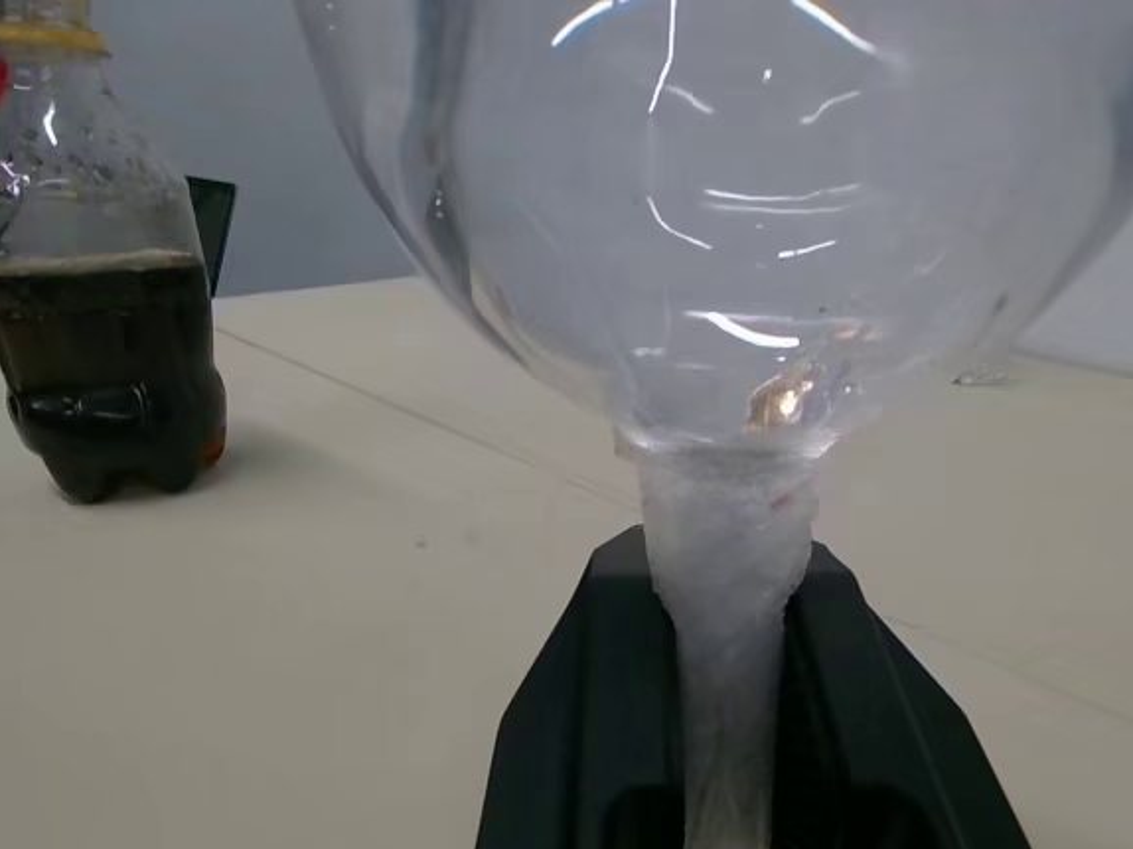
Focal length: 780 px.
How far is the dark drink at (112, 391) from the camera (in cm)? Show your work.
Actual span ≈ 7.6 cm
Endpoints: (96, 257), (124, 480)
Apparent span = √((124 − 96)² + (480 − 257)²) = 225 px
Depth = focal length × actual span ÷ apparent span = 780 × 7.6 ÷ 225 = 26.3 cm
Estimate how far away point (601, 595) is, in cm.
7.2
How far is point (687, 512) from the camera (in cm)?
7.2
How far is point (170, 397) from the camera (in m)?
0.264
